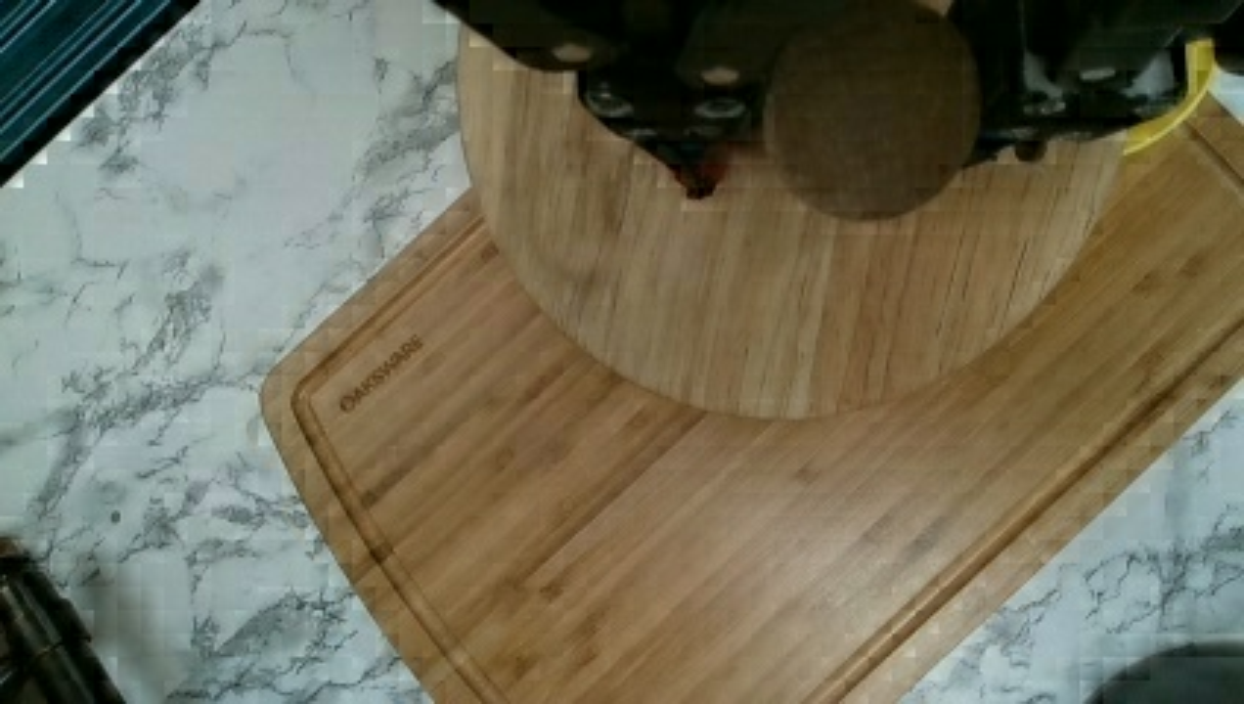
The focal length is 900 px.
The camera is 41.4 centimetres above the work surface.
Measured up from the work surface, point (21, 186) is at 0.0 centimetres.
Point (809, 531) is 1.6 centimetres above the work surface.
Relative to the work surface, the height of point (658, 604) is 1.8 centimetres.
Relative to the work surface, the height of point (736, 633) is 1.7 centimetres.
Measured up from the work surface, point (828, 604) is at 1.5 centimetres.
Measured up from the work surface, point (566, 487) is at 1.8 centimetres.
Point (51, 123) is 0.0 centimetres above the work surface.
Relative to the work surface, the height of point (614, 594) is 1.8 centimetres.
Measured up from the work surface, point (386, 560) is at 1.8 centimetres.
